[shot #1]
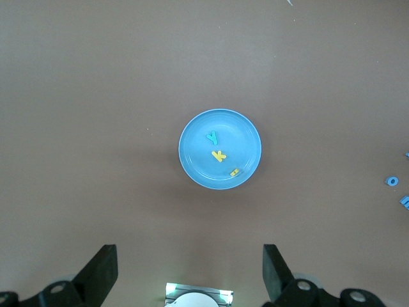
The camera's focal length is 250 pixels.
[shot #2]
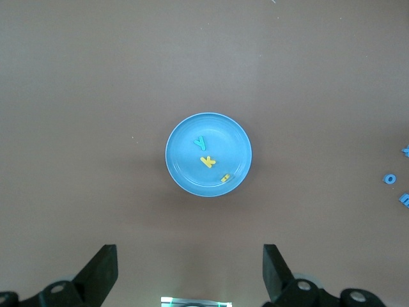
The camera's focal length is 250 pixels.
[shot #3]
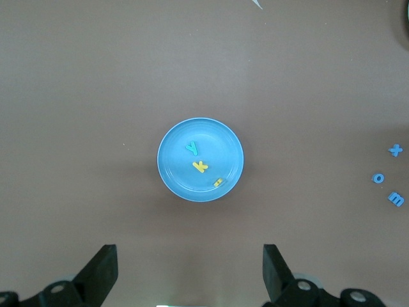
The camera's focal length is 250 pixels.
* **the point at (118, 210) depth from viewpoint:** 608 millimetres.
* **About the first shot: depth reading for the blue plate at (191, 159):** 614 millimetres.
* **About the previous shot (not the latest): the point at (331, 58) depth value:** 546 millimetres.
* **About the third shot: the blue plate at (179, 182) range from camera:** 591 millimetres.
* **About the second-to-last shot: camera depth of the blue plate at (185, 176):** 593 millimetres.
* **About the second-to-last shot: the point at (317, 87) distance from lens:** 559 millimetres.
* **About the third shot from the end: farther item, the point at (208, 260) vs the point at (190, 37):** The point at (208, 260).
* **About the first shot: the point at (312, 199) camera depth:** 641 millimetres.
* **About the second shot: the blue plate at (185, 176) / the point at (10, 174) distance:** 433 millimetres.
